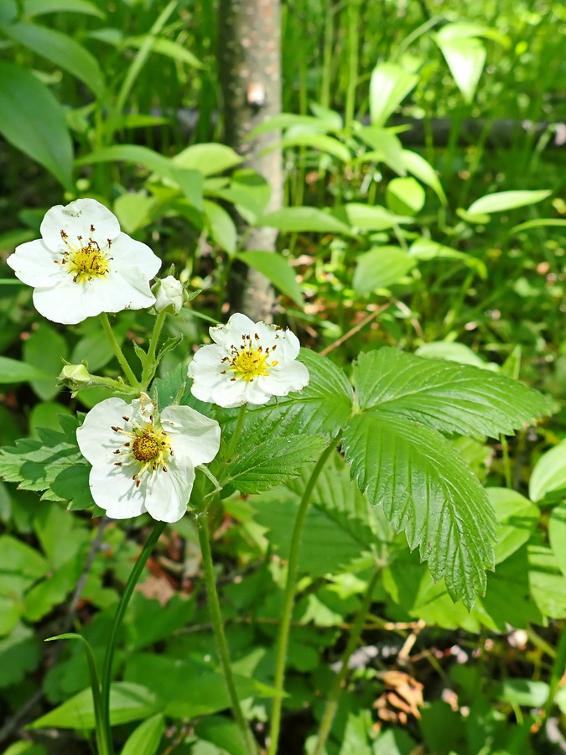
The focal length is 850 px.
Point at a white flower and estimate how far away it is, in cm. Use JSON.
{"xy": [85, 264], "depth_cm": 14.2}
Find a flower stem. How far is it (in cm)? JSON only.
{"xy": [153, 349], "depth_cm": 13.4}
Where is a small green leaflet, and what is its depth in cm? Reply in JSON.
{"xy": [444, 393], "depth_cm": 16.5}
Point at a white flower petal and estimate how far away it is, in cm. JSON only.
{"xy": [79, 224], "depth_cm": 14.6}
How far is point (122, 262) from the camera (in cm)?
14.5
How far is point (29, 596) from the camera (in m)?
0.212
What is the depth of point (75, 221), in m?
0.146
